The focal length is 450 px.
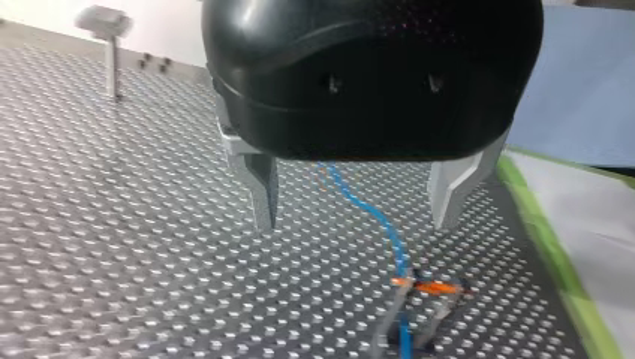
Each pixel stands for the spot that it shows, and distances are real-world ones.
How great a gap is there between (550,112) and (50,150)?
2.835ft

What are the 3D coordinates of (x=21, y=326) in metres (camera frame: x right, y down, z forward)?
(-0.211, 0.093, 0.319)

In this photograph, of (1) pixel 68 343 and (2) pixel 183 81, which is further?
(2) pixel 183 81

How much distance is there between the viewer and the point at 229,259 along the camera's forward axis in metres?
0.419

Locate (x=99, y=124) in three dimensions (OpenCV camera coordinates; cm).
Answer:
(-26.0, -8.0, 53.3)

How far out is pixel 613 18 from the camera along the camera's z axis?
1121mm

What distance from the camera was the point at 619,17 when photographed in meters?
1.127

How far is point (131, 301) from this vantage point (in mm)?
362

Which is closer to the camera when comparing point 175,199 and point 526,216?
point 175,199

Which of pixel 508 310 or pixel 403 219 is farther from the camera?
pixel 403 219

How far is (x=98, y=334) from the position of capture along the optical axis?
329 millimetres

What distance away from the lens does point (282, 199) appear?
50.9 centimetres

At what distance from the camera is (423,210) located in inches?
22.38

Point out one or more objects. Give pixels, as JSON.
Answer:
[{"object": "orange-marked clip", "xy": [423, 286]}]

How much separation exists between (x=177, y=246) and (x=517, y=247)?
1.304 feet

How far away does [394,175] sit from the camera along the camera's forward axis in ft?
2.028

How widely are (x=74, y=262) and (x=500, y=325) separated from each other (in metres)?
0.388

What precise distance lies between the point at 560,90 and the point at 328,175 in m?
0.647
